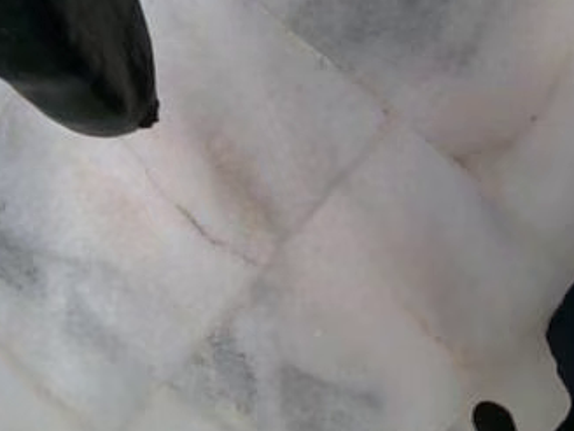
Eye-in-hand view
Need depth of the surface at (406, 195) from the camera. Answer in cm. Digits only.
66.6
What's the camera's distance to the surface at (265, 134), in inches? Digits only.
25.6
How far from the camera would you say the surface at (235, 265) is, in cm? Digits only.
67.8
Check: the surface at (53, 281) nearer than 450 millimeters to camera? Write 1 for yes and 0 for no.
0
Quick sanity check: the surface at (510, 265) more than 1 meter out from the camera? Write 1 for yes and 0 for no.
0
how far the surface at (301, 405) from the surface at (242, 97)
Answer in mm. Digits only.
312
